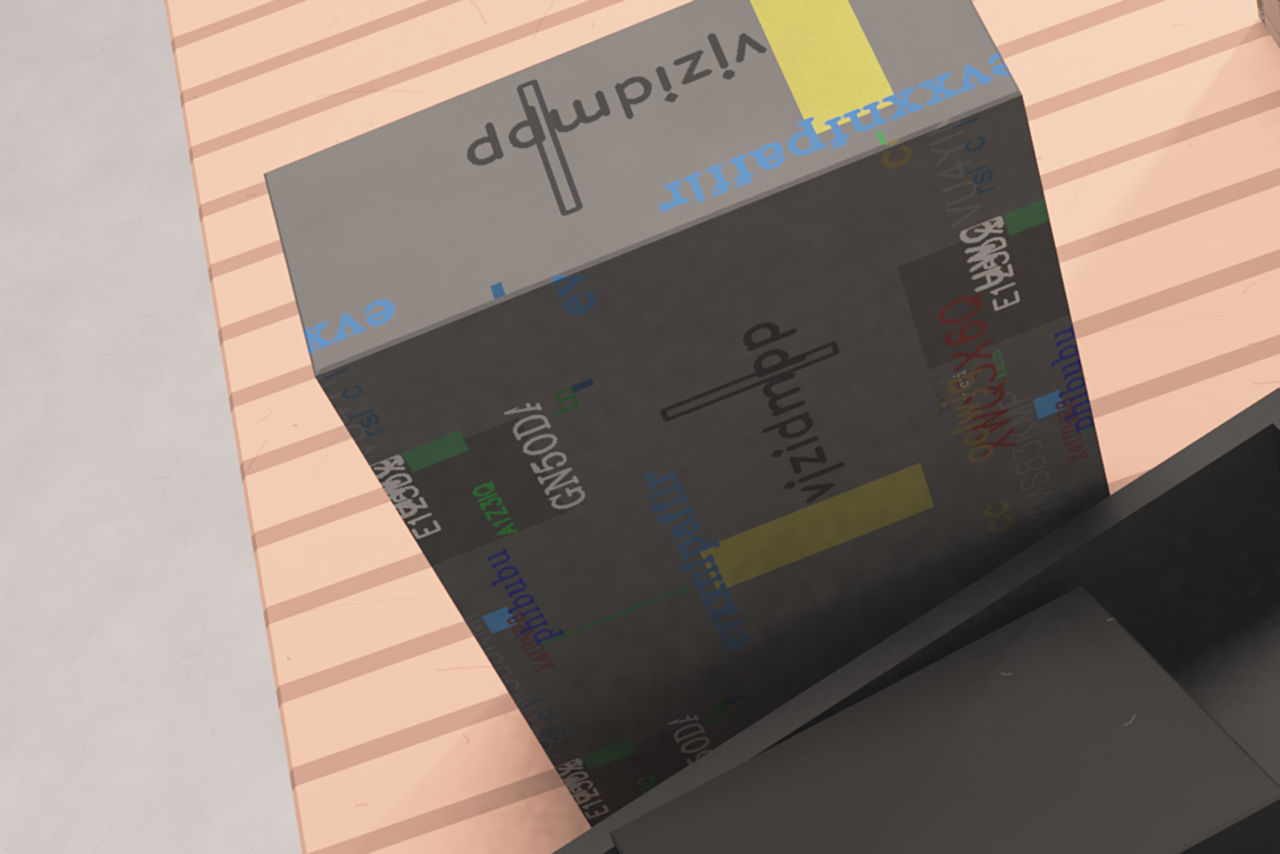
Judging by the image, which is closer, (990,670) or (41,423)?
(990,670)

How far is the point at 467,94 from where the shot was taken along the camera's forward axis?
23.68 inches

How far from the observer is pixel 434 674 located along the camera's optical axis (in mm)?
782

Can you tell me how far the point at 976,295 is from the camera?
60.3 cm

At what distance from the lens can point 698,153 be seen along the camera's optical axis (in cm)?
57.1

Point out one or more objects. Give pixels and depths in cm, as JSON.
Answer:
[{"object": "box", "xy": [701, 357], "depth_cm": 59.4}]

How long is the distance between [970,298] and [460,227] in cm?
12.0

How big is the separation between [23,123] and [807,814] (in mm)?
1803

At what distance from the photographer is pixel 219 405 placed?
2033 mm

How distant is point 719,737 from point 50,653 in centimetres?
130.5

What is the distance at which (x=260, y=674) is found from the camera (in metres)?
1.87

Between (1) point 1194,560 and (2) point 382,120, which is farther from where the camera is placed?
(2) point 382,120

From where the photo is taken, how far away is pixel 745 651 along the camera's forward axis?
68.8 centimetres

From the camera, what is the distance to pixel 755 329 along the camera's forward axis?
0.59 meters

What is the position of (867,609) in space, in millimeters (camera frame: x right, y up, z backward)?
(60, -48, -688)

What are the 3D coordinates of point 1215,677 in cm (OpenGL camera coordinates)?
(15.7, -6.8, -70.9)

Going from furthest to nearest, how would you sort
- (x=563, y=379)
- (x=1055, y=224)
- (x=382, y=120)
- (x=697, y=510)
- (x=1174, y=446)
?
(x=382, y=120), (x=1055, y=224), (x=1174, y=446), (x=697, y=510), (x=563, y=379)

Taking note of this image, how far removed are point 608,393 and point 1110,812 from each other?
0.15 m
